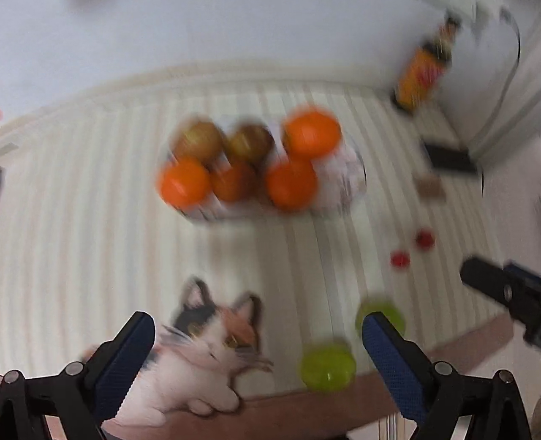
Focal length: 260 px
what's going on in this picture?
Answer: a robot gripper's dark fingers hang over a striped surface with a pale dish of orange and brown roundish items, two green round items, a cat picture and a few small things off to the side.
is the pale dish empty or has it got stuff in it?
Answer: it's got several orange and brown roundish items in it.
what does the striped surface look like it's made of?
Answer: pale wood or a wood-look material
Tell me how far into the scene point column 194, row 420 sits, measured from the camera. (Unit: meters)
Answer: 0.226 m
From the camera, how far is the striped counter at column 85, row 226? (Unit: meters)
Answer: 0.296 m
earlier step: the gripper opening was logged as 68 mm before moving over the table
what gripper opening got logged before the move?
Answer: it was logged as 68 mm.
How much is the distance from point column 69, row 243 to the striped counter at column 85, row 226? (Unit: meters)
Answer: 0.036 m
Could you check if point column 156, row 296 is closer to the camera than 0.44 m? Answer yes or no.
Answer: Yes
